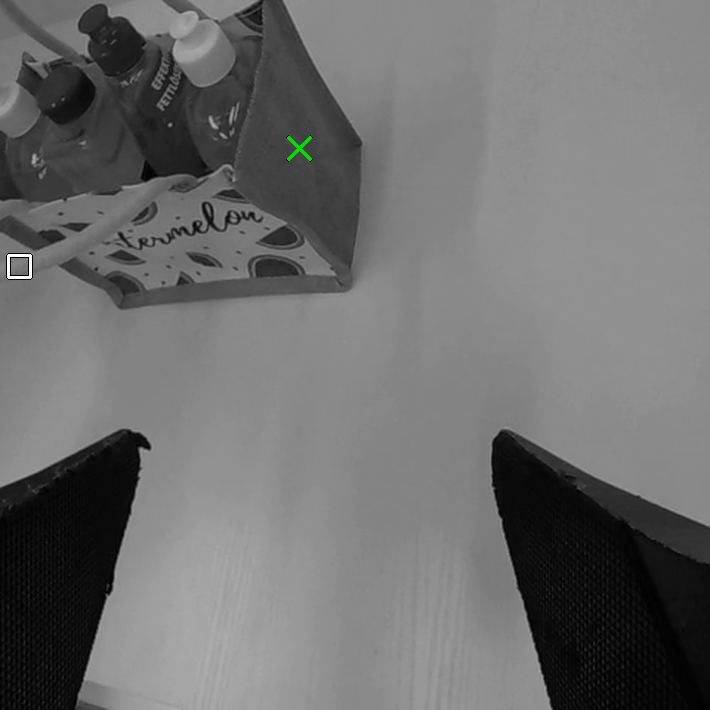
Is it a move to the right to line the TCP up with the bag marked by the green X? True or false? false
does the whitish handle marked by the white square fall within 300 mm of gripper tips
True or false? true
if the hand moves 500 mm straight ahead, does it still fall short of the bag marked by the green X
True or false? false
